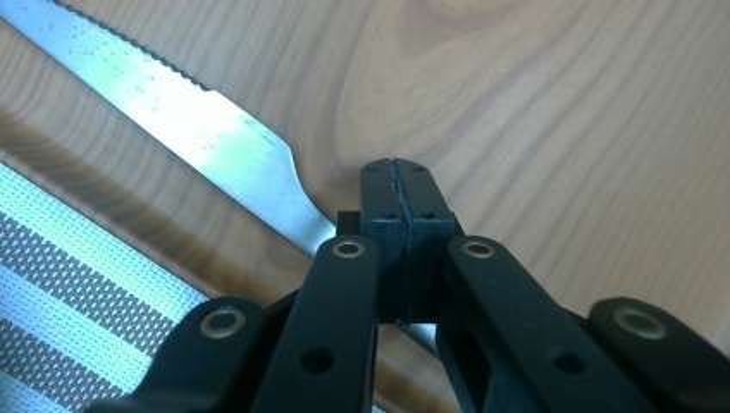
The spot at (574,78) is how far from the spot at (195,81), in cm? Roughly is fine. Around 12 cm
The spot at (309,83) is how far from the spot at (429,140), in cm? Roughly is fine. Around 4 cm
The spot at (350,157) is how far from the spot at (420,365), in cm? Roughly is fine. Around 6 cm
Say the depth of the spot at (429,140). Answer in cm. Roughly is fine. Around 11 cm
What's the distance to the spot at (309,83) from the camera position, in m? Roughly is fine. Around 0.11 m
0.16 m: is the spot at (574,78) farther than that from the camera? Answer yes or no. No
